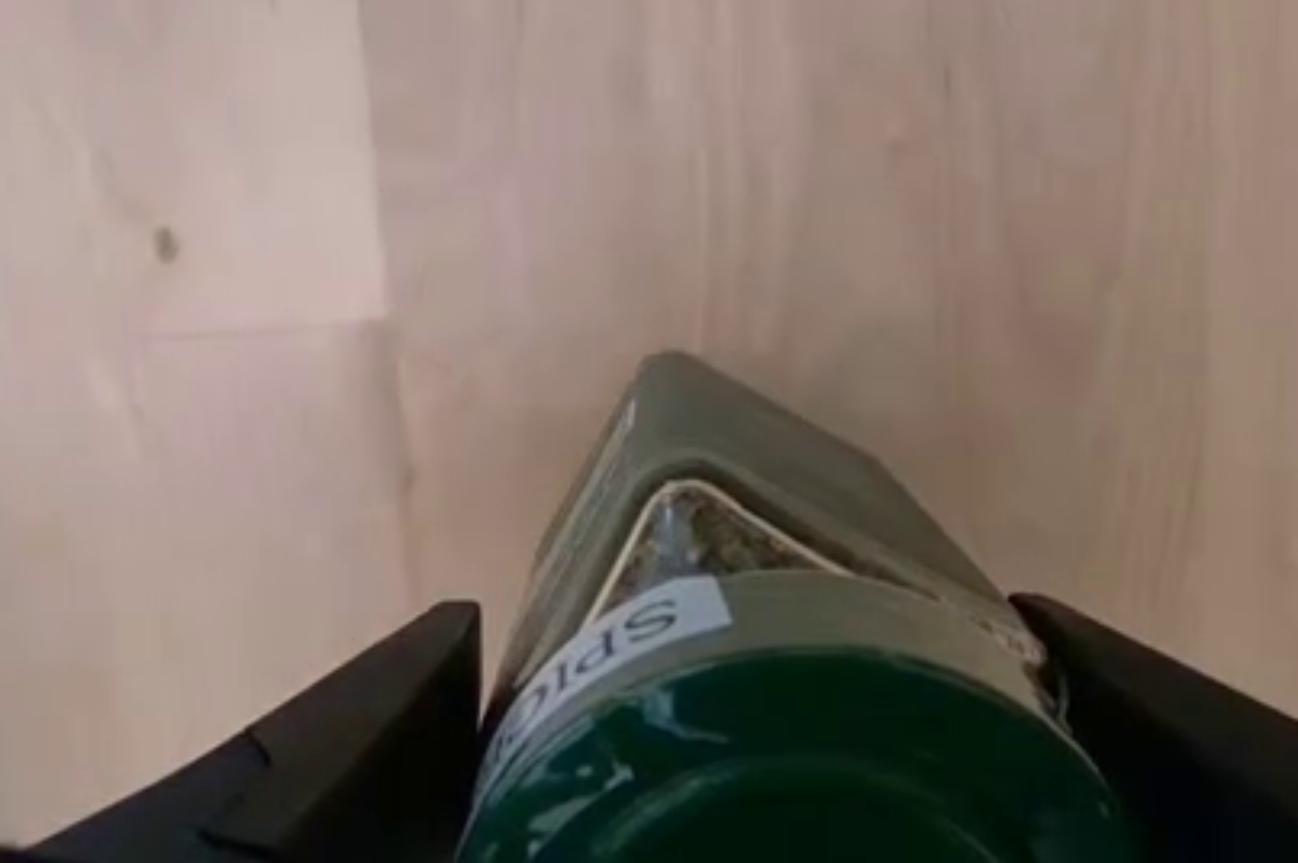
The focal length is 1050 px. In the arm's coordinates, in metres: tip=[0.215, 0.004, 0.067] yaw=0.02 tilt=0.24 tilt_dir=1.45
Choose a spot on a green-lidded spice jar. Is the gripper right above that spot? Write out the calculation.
Green-lidded spice jar: at (713, 587)
Going straight down, the gripper lands at: (739, 664)
Error right in the image: about -0.007 m
Error up in the image: about 0.016 m
Image right, in the arm's axes = (cos(yaw), sin(yaw)) = (cos(0.02), sin(0.02)) = (1.000, 0.020)
Image up, in the arm's axes = (-sin(yaw), cos(yaw)) = (-0.020, 1.000)
Move = error right * image right + error up * image up = -0.007 * (1.000, 0.020) + 0.016 * (-0.020, 1.000) = (-0.007, 0.016) m
New position = tip + move = (0.215, 0.004) + (-0.007, 0.016) = (0.208, 0.020) m
Distance to move = sqrt((-0.007)^2 + 0.016^2) = 0.017 m
Lined up (within 0.02 m)? 0.017 < 0.02, so yes
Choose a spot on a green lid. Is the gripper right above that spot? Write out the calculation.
Green lid: at (523, 854)
Going straight down, the gripper lands at: (739, 664)
Error right in the image: about -0.019 m
Error up in the image: about 0.001 m
Image right, in the arm's axes = (cos(yaw), sin(yaw)) = (cos(0.02), sin(0.02)) = (1.000, 0.020)
Image up, in the arm's axes = (-sin(yaw), cos(yaw)) = (-0.020, 1.000)
Move = error right * image right + error up * image up = -0.019 * (1.000, 0.020) + 0.001 * (-0.020, 1.000) = (-0.019, 0.001) m
New position = tip + move = (0.215, 0.004) + (-0.019, 0.001) = (0.196, 0.005) m
Distance to move = sqrt((-0.019)^2 + 0.001^2) = 0.019 m
Lined up (within 0.02 m)? 0.019 < 0.02, so yes
